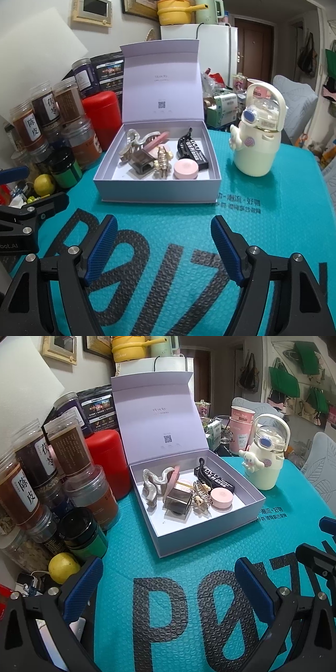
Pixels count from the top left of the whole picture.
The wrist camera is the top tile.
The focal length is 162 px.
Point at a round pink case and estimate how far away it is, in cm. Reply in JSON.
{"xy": [186, 169], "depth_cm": 31.8}
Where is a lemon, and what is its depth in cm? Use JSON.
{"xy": [43, 184], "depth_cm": 29.5}
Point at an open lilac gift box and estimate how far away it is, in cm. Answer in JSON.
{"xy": [157, 195], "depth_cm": 27.9}
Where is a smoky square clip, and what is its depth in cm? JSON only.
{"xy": [141, 161], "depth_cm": 32.9}
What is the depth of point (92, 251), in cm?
7.2
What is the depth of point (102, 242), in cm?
8.4
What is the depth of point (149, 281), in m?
0.189
